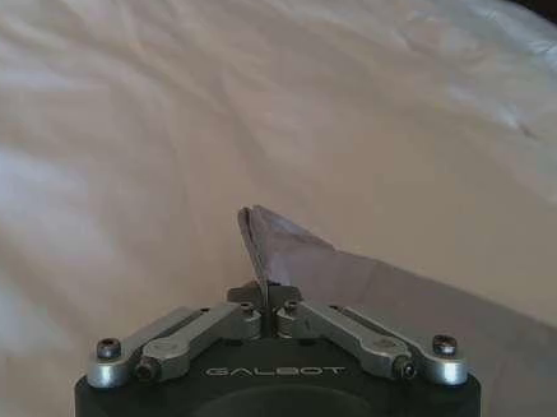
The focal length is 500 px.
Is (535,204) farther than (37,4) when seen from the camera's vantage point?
Yes

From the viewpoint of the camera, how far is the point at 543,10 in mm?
1868

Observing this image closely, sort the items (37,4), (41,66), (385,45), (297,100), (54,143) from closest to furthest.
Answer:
(54,143) < (41,66) < (37,4) < (297,100) < (385,45)

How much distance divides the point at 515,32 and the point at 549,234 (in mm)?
1250

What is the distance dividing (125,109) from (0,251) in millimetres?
156

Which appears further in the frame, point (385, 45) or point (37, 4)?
point (385, 45)

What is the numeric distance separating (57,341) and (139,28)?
350mm

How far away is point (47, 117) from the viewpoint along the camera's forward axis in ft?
0.998

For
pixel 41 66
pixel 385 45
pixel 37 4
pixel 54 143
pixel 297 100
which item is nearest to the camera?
pixel 54 143

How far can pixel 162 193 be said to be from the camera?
30.6 cm

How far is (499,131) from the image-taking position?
2.271ft

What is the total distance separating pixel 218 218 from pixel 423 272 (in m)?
0.163

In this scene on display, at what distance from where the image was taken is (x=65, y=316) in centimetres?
21.9

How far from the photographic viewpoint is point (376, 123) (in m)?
0.549

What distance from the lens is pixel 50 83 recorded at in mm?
331

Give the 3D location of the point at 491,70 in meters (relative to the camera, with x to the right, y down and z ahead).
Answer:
(0.364, -0.238, 0.883)

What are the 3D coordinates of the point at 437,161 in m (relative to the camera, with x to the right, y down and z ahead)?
(0.164, -0.049, 0.534)

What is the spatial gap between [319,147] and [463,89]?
421mm

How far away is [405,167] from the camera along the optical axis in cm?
49.4

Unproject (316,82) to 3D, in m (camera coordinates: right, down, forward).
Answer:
(0.043, -0.143, 0.569)

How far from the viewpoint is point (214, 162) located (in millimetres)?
353

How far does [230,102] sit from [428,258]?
0.688ft

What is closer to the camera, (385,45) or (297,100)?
(297,100)
